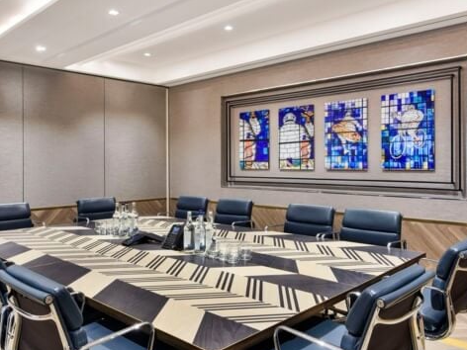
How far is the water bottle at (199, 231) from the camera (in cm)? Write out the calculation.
Opposite edges: (199, 215), (199, 251)
Real span ≈ 26.5 cm
Span in pixels = 251 - 215 = 36 px
Focal length ≈ 410 px
Depth = focal length · real span / span in pixels = 410 · 26.5 / 36 = 301.8 cm
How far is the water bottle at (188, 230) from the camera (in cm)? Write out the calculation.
Opposite edges: (188, 211), (188, 250)
Real span ≈ 29.1 cm
Span in pixels = 250 - 211 = 39 px
Depth = focal length · real span / span in pixels = 410 · 29.1 / 39 = 305.9 cm
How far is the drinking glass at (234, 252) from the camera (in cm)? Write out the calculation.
Opposite edges: (233, 242), (233, 264)
Real span ≈ 14.6 cm
Span in pixels = 264 - 242 = 22 px
Depth = focal length · real span / span in pixels = 410 · 14.6 / 22 = 272.1 cm
